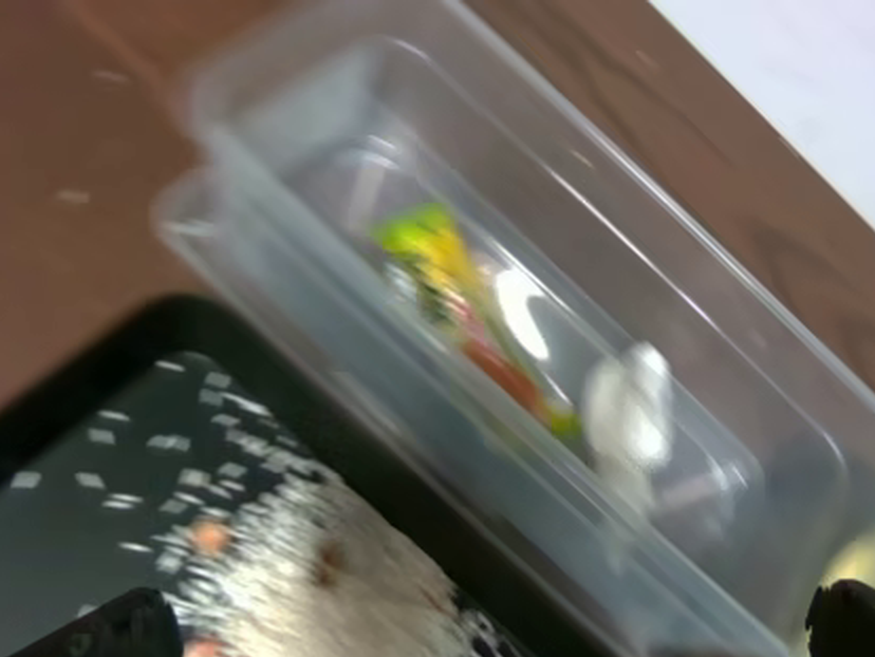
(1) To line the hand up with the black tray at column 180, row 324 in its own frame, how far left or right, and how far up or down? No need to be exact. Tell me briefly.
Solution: It's 14 cm left and 4 cm down.
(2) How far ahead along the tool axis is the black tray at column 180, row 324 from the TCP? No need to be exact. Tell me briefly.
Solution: Estimated 21 cm.
